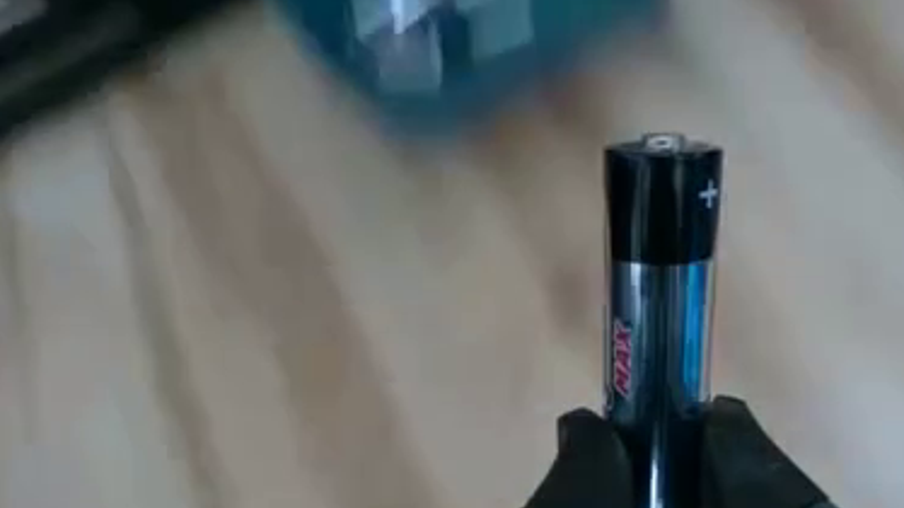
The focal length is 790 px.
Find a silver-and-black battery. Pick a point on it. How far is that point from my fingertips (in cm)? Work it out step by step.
Where the fingertips would meet: at (619, 455), depth ≈ 10.9 cm
Silver-and-black battery: at (661, 291), depth ≈ 9.3 cm
Ahead = object depth − fingertip depth = 9.3 − 10.9 = -1.6 cm
Right of the fingertips ≈ 0.3 cm
Down from the fingertips ≈ -2.2 cm
Straight-line distance = √(ahead² + right² + down²) = √((-1.6)² + 0.3² + (-2.2)²) = 2.7 cm
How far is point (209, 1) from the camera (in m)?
0.487
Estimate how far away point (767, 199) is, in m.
0.365
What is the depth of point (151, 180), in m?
0.445
